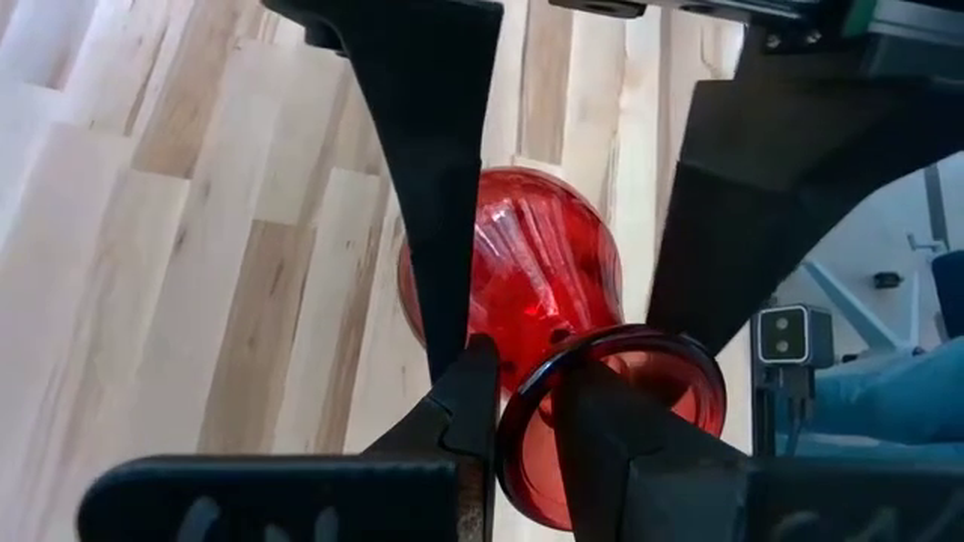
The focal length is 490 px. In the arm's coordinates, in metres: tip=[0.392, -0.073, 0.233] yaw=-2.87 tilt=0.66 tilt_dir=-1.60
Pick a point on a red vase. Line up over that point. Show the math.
Red vase: pixel (544, 292)
Where the gripper would land: (423, 398)
Offset right in the image ≈ 0.005 m
Offset up in the image ≈ 0.017 m
Image right, in the arm's axes = (cos(yaw), sin(yaw)) = (cos(-2.87), sin(-2.87)) = (-0.963, -0.268)
Image up, in the arm's axes = (-sin(yaw), cos(yaw)) = (0.268, -0.963)
Move = offset right × image right + offset up × image up = 0.005 × (-0.963, -0.268) + 0.017 × (0.268, -0.963) = (0.000, -0.018) m
New position = tip + move = (0.392, -0.073) + (0.000, -0.018) = (0.392, -0.091) m
Distance to move = √(0.000² + (-0.018)²) = 0.018 m
Lined up before the move (within 0.02 m)? 0.018 < 0.02, so yes
